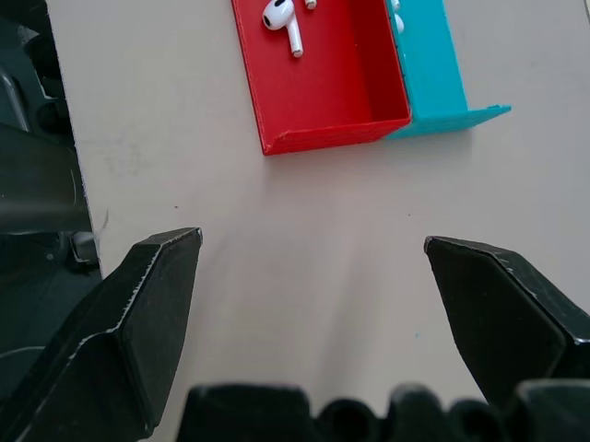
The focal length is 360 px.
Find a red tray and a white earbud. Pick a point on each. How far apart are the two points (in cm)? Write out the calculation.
Red tray: pixel (338, 96), depth ≈ 20.4 cm
White earbud: pixel (279, 13), depth ≈ 18.8 cm
Difference across the image ≈ 5.0 cm
Depth difference = 20.4 - 18.8 = 1.6 cm
Distance = √(difference across the image² + depth difference²) = √(5.0² + 1.6²) = 5.2 cm
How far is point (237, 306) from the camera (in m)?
0.173
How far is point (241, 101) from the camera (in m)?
0.189
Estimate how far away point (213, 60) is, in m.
0.187
